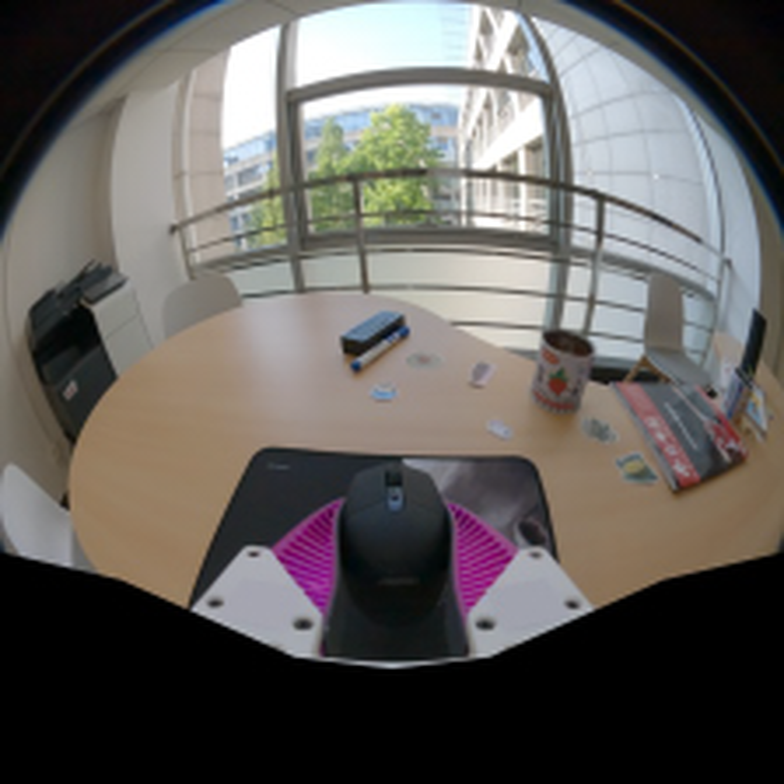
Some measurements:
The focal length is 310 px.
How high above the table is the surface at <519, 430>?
0.000 m
